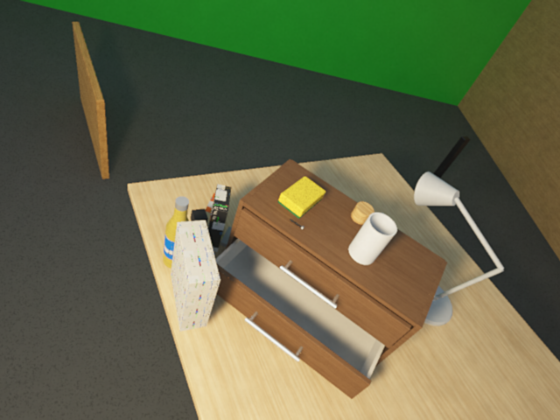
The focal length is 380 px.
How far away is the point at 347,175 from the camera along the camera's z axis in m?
1.48

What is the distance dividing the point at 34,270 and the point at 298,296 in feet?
4.42

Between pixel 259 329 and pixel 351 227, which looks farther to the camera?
pixel 351 227

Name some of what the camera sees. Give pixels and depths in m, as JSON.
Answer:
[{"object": "mug", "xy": [372, 239], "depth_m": 0.818}, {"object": "box", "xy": [193, 275], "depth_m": 0.767}, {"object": "sponge", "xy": [301, 197], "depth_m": 0.925}, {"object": "cylinder", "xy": [361, 213], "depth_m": 0.939}]

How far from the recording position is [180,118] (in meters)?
2.75

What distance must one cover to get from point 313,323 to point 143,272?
1156mm

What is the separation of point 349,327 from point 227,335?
32.4 cm

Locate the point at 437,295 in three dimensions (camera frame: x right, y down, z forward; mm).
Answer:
(464, 252, 1125)

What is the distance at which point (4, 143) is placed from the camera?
2.17m

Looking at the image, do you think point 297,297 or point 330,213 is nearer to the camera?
point 330,213

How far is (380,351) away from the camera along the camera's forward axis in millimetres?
905

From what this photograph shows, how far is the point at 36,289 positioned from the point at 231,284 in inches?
48.50

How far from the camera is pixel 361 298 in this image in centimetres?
84.0

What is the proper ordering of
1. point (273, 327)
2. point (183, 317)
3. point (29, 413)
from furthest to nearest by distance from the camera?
point (29, 413) > point (273, 327) > point (183, 317)

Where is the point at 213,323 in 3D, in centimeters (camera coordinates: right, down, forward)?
(-16.3, 27.7, 93.9)

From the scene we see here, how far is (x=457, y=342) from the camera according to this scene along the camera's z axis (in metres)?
1.10

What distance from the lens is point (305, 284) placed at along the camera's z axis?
0.87m

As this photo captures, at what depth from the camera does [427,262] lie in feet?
3.08
